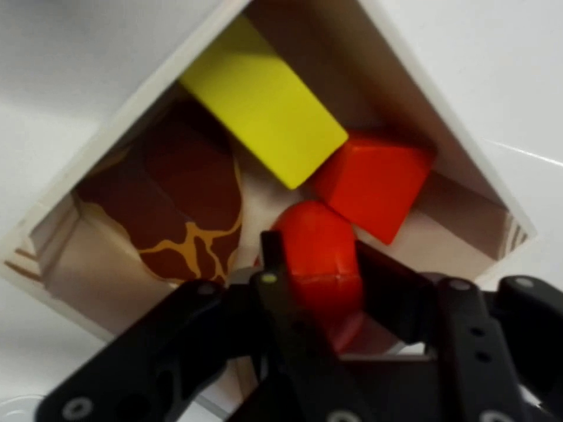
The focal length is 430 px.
[INFO] the yellow block at <240, 78> camera depth: 14.0 centimeters
[INFO] distance between the red block at <368, 180> and the yellow block at <240, 78>: 6.1 centimeters
[INFO] the red block at <368, 180> grip opening: 3.5 centimeters
